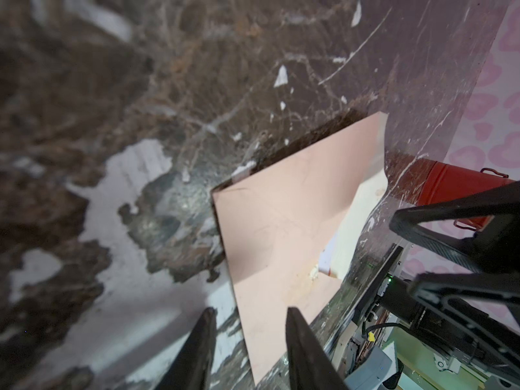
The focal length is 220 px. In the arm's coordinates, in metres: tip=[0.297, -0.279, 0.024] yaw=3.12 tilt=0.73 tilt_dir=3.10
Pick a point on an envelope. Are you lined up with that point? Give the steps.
Envelope: at (281, 212)
Where the gripper would land if it went straight down: (227, 297)
Offset right in the picture ≈ 0.032 m
Offset up in the picture ≈ 0.033 m
Picture right, in the arm's axes = (cos(yaw), sin(yaw)) = (cos(3.12), sin(3.12)) = (-1.000, 0.022)
Picture up, in the arm's axes = (-sin(yaw), cos(yaw)) = (-0.022, -1.000)
Move = offset right × picture right + offset up × picture up = 0.032 × (-1.000, 0.022) + 0.033 × (-0.022, -1.000) = (-0.033, -0.032) m
Target = tip + move = (0.297, -0.279) + (-0.033, -0.032) = (0.264, -0.311) m
Length of the move = √((-0.033)² + (-0.032)²) = 0.046 m
Lined up (within 0.02 m)? 0.046 ≥ 0.02, so no
